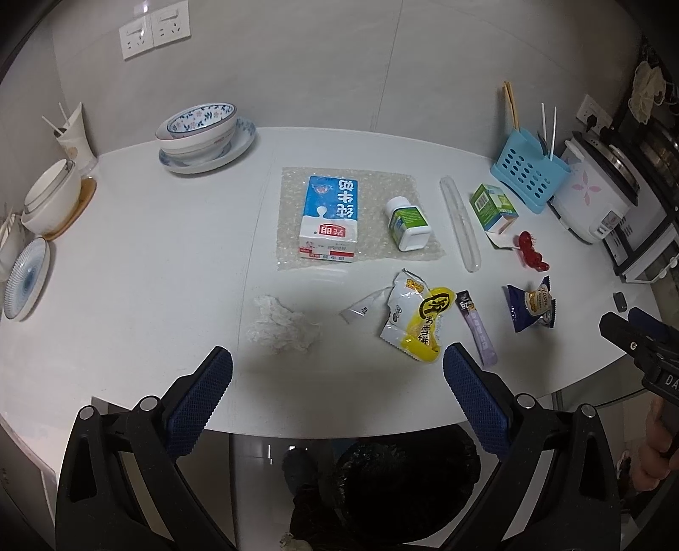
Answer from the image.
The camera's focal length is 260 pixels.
**depth of point (276, 62)
(in centimetres) Leave out the unit.**
35

**Verify: the crumpled tissue at (283, 323) has smaller depth from the camera than point (218, 142).**
Yes.

**Check: point (383, 380) nearer than 60 centimeters to camera?**
Yes.

**Is point (531, 336) more in the foreground than point (307, 420)?**
No.

**Tell me how far it is between the crumpled tissue at (283, 323) and point (411, 73). (in centimetres) Leave out the unit.**
50

**Would you say point (212, 195) sits under 70 centimeters away from the camera?**
Yes.

